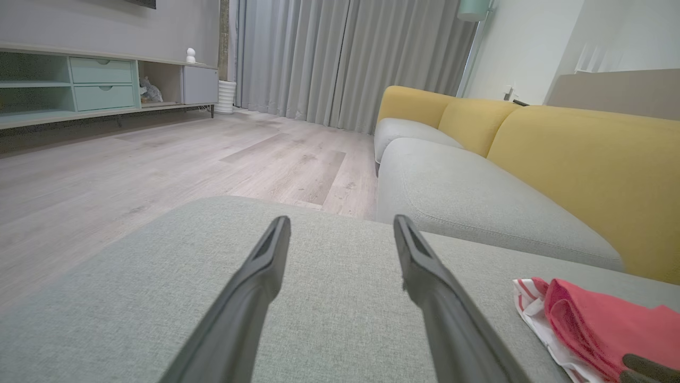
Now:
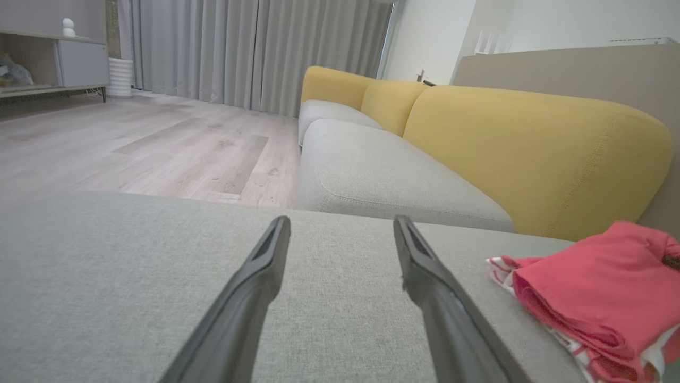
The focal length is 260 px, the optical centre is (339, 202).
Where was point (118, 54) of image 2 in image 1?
[225, 77]
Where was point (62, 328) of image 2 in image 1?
hidden
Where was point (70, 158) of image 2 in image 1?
[189, 164]
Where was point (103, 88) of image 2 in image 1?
[212, 106]
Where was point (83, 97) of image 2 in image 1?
[196, 113]
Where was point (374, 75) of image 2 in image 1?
[454, 93]
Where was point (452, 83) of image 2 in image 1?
[547, 103]
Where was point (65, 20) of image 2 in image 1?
[188, 49]
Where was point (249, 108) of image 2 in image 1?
[328, 125]
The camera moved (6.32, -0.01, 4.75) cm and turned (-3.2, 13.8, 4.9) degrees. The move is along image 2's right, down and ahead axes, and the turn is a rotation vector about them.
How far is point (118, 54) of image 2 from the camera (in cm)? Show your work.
In image 1: (225, 77)
Lens distortion: too large to triangulate
Depth: about 237.7 cm
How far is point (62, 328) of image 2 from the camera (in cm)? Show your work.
In image 1: hidden, so can't triangulate
Depth: about 16.2 cm
